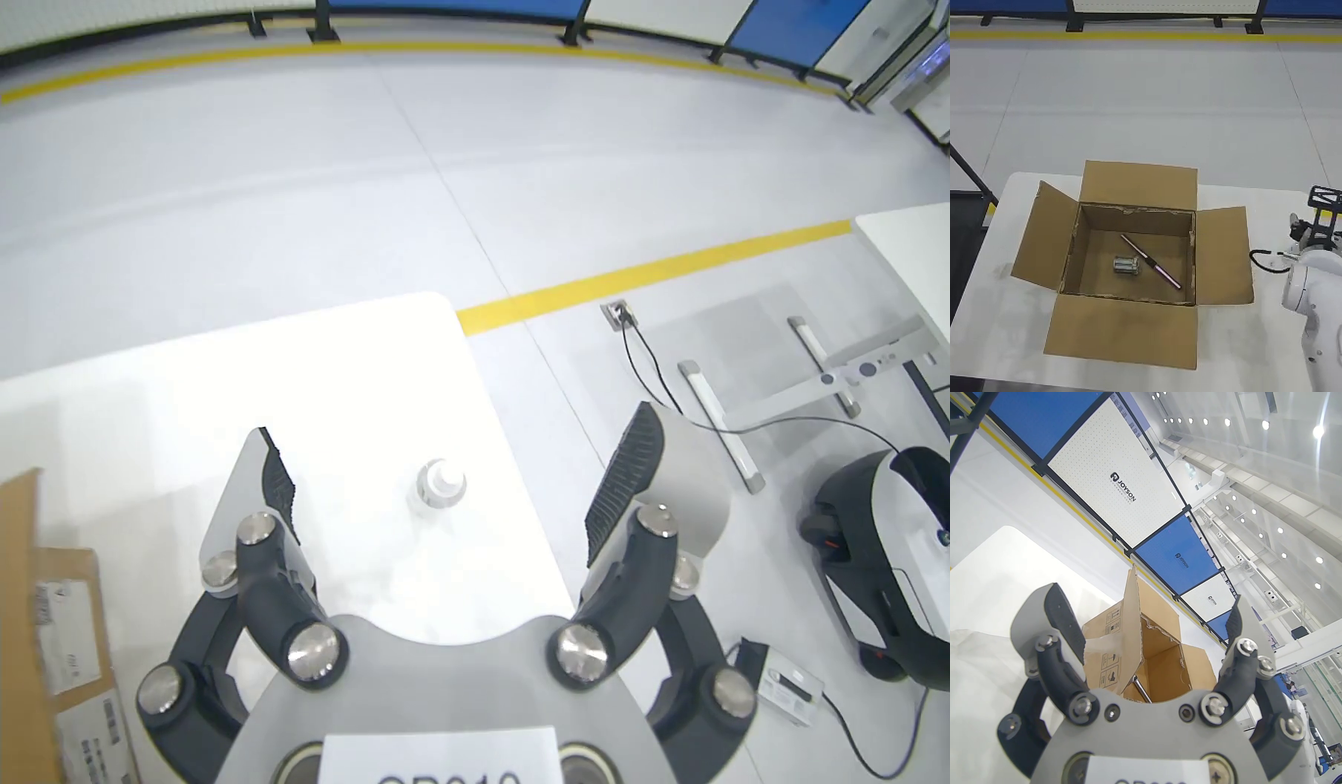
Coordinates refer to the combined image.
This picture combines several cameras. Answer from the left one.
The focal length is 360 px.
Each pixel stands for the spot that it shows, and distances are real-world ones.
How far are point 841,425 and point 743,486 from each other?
59.2 centimetres

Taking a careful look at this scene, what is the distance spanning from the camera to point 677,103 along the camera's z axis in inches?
77.31

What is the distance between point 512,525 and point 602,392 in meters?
0.899

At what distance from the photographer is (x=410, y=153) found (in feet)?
4.562

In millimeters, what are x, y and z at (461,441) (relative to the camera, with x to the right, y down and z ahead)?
(-2, 52, 377)

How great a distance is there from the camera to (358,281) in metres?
1.133

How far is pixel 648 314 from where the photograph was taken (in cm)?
132.3

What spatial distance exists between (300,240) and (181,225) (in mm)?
361

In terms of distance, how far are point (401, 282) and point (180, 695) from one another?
1186 mm

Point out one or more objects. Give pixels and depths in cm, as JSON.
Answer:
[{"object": "small bottle", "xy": [442, 482], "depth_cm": 33.9}, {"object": "tabletop", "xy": [222, 372], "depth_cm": 35.3}]

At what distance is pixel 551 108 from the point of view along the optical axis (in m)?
1.693

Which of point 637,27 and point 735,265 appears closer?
point 735,265

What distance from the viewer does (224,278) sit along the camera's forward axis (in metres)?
1.047

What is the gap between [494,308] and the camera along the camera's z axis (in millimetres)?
1200

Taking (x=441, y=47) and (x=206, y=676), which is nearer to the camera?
(x=206, y=676)

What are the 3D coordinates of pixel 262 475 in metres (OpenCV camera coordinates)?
(-0.052, 0.022, 0.093)

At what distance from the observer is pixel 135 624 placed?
27.1 centimetres

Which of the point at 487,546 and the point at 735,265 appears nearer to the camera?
the point at 487,546
